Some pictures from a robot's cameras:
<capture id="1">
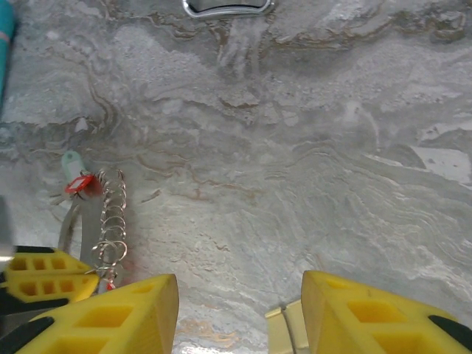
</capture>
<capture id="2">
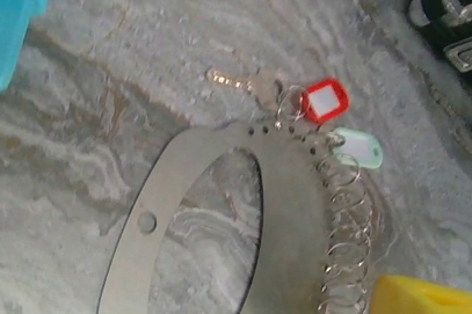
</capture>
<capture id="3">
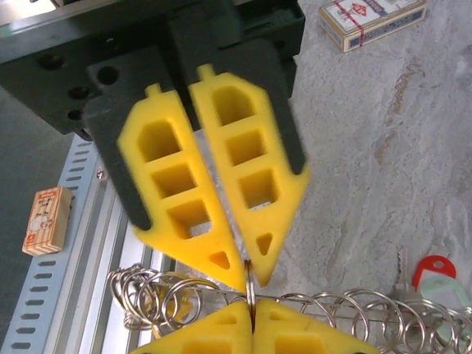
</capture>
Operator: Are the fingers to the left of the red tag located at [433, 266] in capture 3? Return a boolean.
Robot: True
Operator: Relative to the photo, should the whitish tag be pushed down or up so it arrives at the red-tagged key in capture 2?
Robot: Up.
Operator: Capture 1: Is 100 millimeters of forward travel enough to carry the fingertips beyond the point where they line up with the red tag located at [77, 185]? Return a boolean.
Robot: False
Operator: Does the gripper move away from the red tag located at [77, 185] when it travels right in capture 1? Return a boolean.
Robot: True
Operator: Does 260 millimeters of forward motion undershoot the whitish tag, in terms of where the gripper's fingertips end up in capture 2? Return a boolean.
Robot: False
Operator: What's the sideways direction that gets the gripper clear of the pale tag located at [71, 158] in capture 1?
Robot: Right.
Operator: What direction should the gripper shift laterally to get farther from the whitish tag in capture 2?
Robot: Left.
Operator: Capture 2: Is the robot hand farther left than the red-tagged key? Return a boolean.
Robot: True
